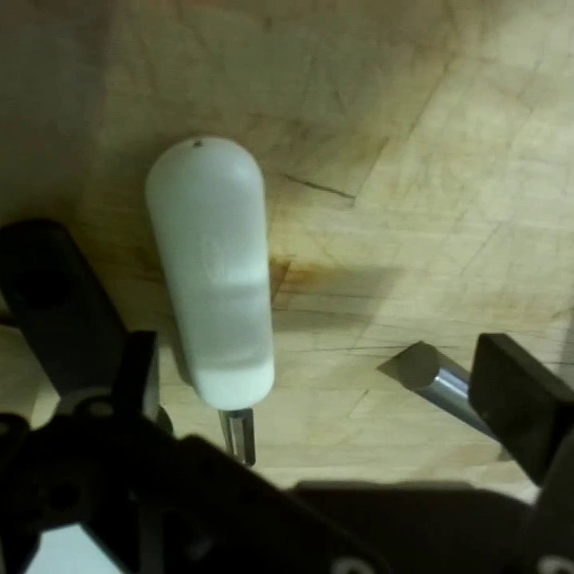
Query: Jaw opening for the thick white handle? Roughly is fine. Spell it out.
Result: three centimetres
